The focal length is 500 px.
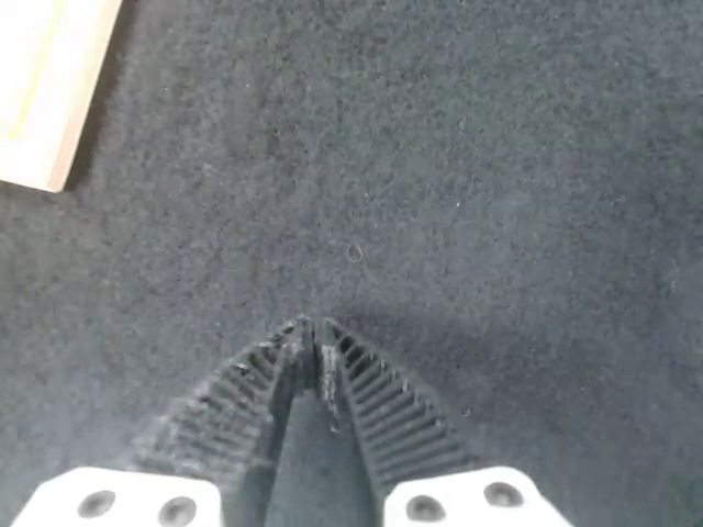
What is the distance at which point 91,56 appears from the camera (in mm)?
134

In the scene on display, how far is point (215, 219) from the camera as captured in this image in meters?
0.135

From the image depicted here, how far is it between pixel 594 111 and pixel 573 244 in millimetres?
38

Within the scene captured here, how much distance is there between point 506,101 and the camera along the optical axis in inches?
5.52

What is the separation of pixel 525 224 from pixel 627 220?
29mm

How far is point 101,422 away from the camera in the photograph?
0.428ft

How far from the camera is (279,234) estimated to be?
133 millimetres

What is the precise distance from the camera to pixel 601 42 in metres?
0.142

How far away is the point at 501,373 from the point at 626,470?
0.141 ft

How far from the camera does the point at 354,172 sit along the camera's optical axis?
13.7 centimetres

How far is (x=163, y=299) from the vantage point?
0.133 meters

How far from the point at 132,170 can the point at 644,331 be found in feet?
0.477

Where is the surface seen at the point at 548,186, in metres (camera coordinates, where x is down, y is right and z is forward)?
(-0.019, 0.057, 0.139)

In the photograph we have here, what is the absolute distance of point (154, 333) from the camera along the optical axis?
13.3 centimetres

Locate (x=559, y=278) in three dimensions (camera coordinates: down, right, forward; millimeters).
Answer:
(6, 59, 138)

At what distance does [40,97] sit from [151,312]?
64 millimetres

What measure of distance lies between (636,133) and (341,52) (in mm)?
86

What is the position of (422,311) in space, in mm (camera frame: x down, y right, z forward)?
(15, 21, 136)
